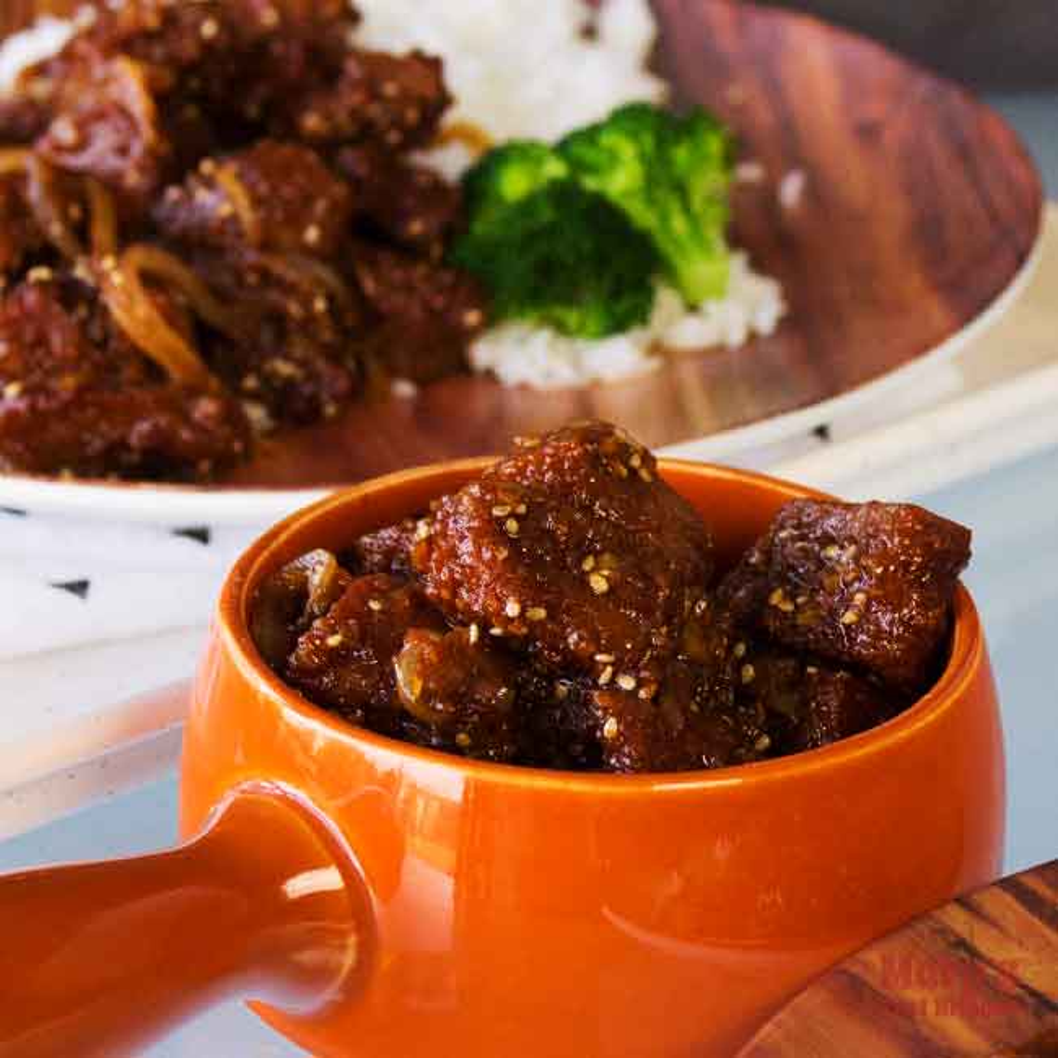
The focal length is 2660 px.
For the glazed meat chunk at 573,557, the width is 4.1 cm.
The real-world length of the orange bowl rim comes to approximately 10.5 cm.
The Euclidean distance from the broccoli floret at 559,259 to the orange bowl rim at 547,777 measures 26.3 cm.
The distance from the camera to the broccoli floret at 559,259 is 60.8 cm.
